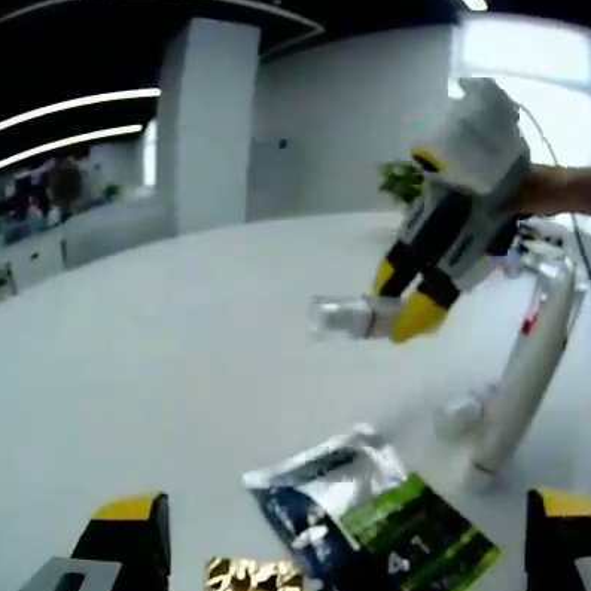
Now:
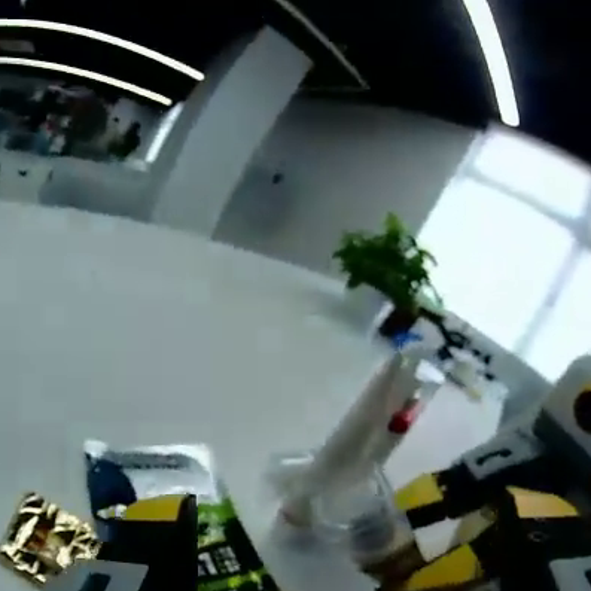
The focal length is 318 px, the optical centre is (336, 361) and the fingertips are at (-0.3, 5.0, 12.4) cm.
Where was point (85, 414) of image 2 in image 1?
[221, 450]
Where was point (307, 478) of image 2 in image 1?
[482, 418]
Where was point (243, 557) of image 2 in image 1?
[449, 524]
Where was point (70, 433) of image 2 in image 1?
[220, 476]
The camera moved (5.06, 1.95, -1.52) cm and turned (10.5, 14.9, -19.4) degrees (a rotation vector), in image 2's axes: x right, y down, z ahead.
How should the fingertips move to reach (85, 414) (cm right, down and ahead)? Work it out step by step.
In image 1: (221, 450)
Lens distortion: too large to triangulate
Depth ≈ 20.9 cm
Right of the camera ≈ -21.8 cm
Down from the camera ≈ 4.6 cm
Offset = (right, down, depth) − fingertips = (-21.8, 4.6, 20.9) − (-0.3, 5.0, 12.4) = (-21.5, -0.4, 8.5) cm
Between the fingers? no
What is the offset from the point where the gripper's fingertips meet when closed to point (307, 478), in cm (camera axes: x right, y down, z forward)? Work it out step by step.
In image 1: (482, 418)
Lens distortion: too large to triangulate
Depth ≈ 19.9 cm
Right of the camera ≈ -1.9 cm
Down from the camera ≈ 7.7 cm
Offset = (right, down, depth) − fingertips = (-1.9, 7.7, 19.9) − (-0.3, 5.0, 12.4) = (-1.6, 2.7, 7.5) cm
Between the fingers? no
